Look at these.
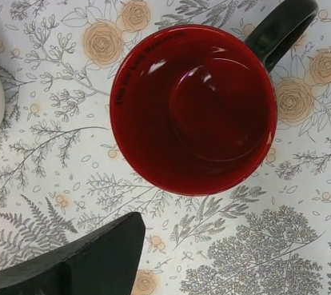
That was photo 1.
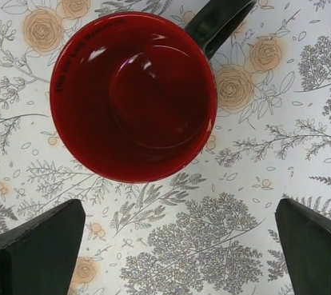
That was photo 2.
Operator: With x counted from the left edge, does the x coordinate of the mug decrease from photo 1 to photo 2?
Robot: yes
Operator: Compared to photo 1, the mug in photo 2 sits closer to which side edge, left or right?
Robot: left
